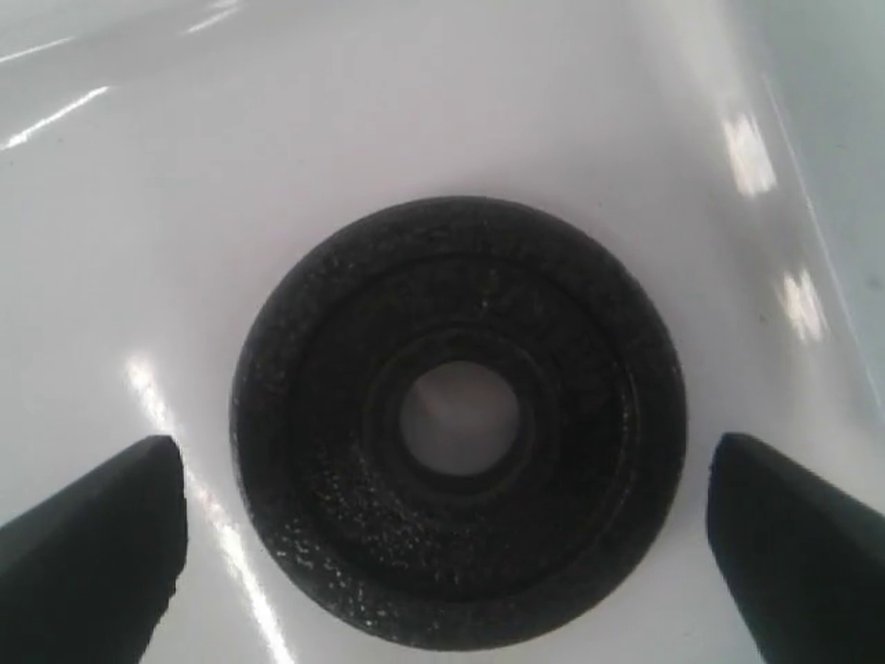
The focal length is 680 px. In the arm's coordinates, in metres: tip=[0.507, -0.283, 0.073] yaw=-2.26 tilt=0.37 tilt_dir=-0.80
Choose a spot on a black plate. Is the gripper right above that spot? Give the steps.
Black plate: at (459, 422)
Where the gripper would land: (441, 448)
Gap right in the picture ~ 0.005 m
Gap up in the picture ~ 0.005 m
Picture right, in the arm's axes = (cos(yaw), sin(yaw)) = (cos(-2.26), sin(-2.26)) = (-0.636, -0.772)
Picture up, in the arm's axes = (-sin(yaw), cos(yaw)) = (0.772, -0.636)
Move = gap right * picture right + gap up * picture up = 0.005 * (-0.636, -0.772) + 0.005 * (0.772, -0.636) = (0.001, -0.007) m
Target = tip + move = (0.507, -0.283) + (0.001, -0.007) = (0.508, -0.290) m
Length of the move = sqrt(0.001**2 + (-0.007)**2) = 0.007 m
Lined up (within 0.02 m)? 0.007 < 0.02, so yes
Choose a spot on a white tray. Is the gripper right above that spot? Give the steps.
White tray: at (277, 166)
Where the gripper would land: (441, 448)
Gap right in the picture ~ -0.038 m
Gap up in the picture ~ 0.065 m
Picture right, in the arm's axes = (cos(yaw), sin(yaw)) = (cos(-2.26), sin(-2.26)) = (-0.636, -0.772)
Picture up, in the arm's axes = (-sin(yaw), cos(yaw)) = (0.772, -0.636)
Move = gap right * picture right + gap up * picture up = -0.038 * (-0.636, -0.772) + 0.065 * (0.772, -0.636) = (0.074, -0.012) m
Target = tip + move = (0.507, -0.283) + (0.074, -0.012) = (0.581, -0.295) m
Length of the move = sqrt(0.074**2 + (-0.012)**2) = 0.075 m
Lined up (within 0.02 m)? 0.075 >= 0.02, so no
